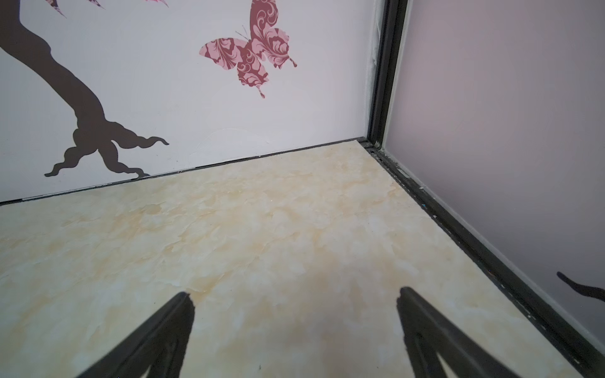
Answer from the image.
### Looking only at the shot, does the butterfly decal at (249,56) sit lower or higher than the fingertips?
higher

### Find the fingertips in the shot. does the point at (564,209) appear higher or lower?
higher

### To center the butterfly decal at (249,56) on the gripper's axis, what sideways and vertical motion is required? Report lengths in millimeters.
left: 95 and up: 108

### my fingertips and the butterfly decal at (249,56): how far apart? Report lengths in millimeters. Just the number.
445

